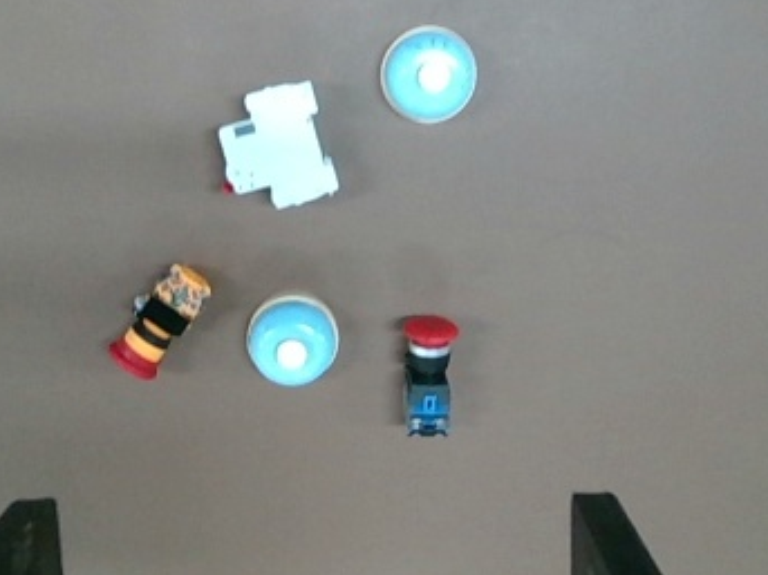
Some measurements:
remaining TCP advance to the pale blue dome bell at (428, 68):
40.5 centimetres
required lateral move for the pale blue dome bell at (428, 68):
Right
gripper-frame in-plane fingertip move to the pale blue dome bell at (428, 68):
5.1 centimetres to the right, 9.5 centimetres up
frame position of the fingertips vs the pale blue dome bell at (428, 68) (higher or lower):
Lower
